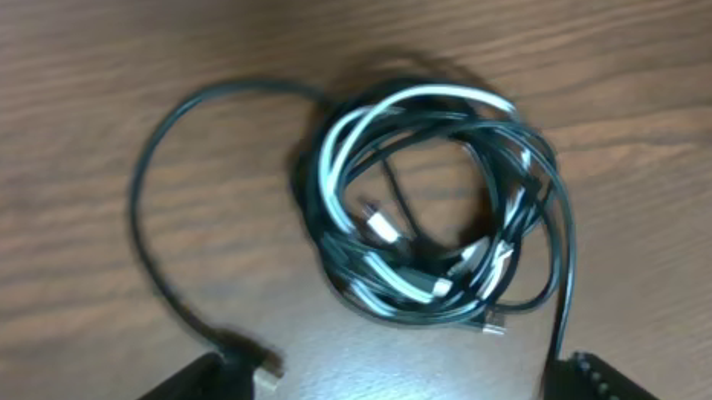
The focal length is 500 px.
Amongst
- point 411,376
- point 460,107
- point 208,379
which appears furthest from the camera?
point 411,376

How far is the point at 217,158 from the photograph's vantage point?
0.839 ft

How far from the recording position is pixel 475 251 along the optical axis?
0.812 feet

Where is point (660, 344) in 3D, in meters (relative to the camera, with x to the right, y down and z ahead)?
(0.174, 0.083, 0.266)

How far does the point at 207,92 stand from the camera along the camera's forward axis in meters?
0.26

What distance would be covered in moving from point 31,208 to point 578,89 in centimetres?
28.8

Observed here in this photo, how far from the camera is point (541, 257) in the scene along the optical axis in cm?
26.4

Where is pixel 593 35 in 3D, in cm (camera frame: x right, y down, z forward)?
(13.5, -9.4, 27.1)

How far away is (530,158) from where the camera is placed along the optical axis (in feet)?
0.86

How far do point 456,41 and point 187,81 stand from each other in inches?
5.55

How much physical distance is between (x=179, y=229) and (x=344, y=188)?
8.4cm

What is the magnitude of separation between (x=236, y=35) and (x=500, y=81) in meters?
0.14

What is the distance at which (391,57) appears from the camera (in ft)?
0.86

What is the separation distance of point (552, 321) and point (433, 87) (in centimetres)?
14.3

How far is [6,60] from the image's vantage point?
9.92 inches

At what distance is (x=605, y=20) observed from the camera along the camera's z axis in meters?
0.27

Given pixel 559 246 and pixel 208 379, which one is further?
pixel 559 246

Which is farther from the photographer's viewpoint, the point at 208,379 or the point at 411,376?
the point at 411,376

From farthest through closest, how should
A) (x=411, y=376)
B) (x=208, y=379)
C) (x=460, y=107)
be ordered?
(x=411, y=376)
(x=460, y=107)
(x=208, y=379)

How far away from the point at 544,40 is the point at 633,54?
5.5 cm

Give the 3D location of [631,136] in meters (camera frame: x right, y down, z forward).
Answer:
(0.158, -0.036, 0.270)

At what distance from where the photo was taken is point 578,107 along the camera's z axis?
26.9 cm
